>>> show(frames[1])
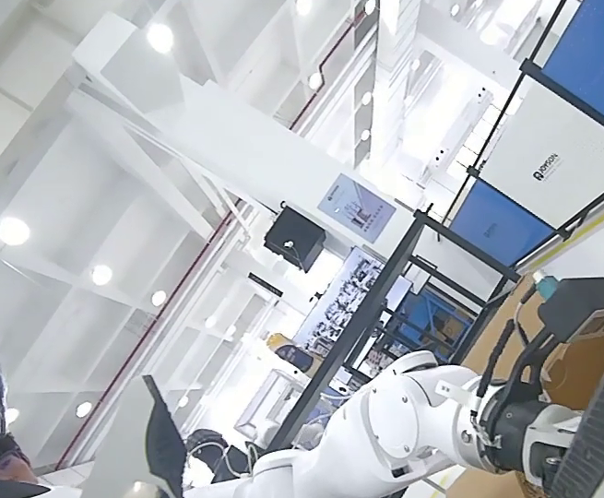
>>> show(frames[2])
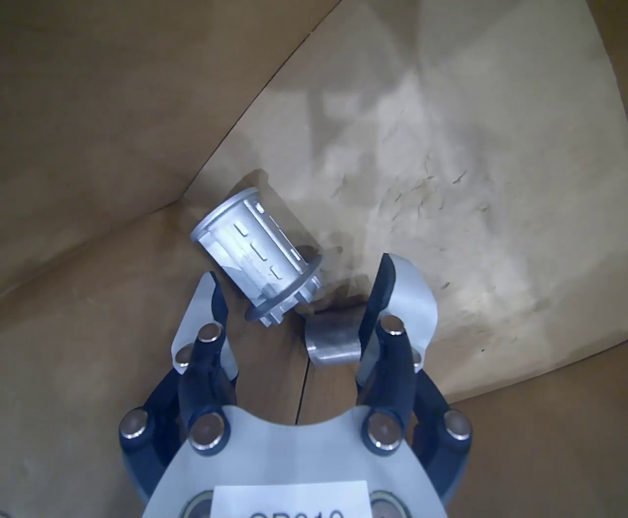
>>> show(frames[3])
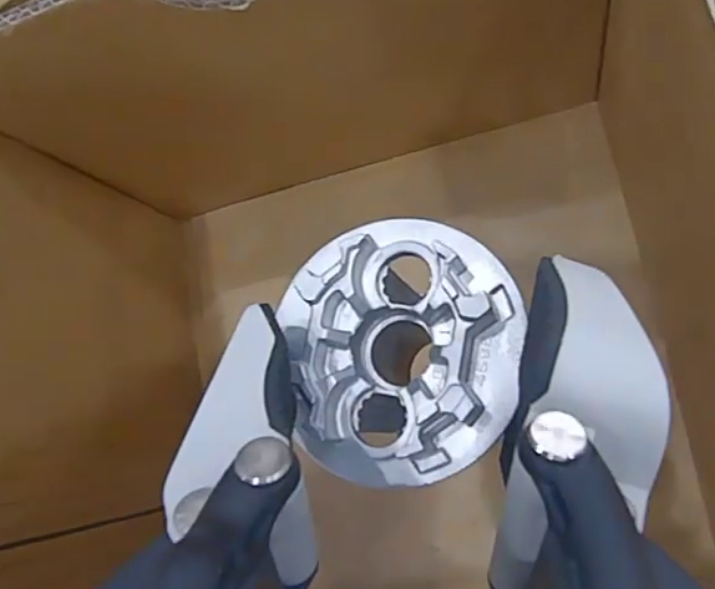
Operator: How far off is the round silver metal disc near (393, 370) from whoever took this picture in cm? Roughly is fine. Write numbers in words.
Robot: Thirteen centimetres
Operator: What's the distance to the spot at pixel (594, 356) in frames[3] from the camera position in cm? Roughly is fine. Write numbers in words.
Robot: Ten centimetres
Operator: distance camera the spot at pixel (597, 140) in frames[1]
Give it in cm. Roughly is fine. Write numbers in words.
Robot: Two hundred ninety-two centimetres
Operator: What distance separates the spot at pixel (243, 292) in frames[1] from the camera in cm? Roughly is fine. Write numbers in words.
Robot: Six hundred forty-four centimetres
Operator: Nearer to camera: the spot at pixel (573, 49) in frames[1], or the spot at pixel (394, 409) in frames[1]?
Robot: The spot at pixel (394, 409) in frames[1]
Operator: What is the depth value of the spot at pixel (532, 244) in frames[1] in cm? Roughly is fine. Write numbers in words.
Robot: Four hundred sixteen centimetres
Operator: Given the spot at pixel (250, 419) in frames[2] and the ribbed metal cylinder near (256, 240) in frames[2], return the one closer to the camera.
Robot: The spot at pixel (250, 419) in frames[2]
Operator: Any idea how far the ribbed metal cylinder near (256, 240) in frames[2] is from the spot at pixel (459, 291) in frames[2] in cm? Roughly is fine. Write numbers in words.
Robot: Fourteen centimetres
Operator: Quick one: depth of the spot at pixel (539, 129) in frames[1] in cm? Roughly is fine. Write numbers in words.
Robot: Three hundred twenty-three centimetres
